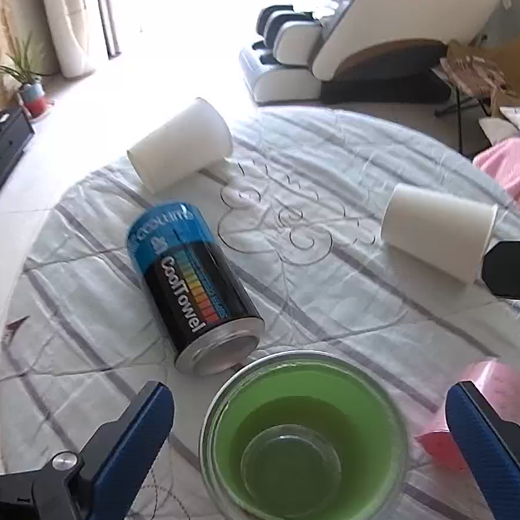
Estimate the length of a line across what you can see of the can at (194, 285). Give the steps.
Actual span ≈ 5.4 cm
Edges: (154, 303), (231, 270)
Apparent span = √((231 - 154)² + (303 - 270)²) = 84 px
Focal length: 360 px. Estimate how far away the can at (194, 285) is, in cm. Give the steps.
Distance from the camera = focal length × actual span / apparent span = 360 × 5.4 / 84 = 23.1 cm
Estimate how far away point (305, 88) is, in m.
1.607
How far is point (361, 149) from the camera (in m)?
0.387
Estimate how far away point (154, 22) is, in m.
2.329
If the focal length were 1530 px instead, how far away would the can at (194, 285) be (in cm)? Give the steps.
Distance from the camera = focal length × actual span / apparent span = 1530 × 5.4 / 84 = 98.4 cm
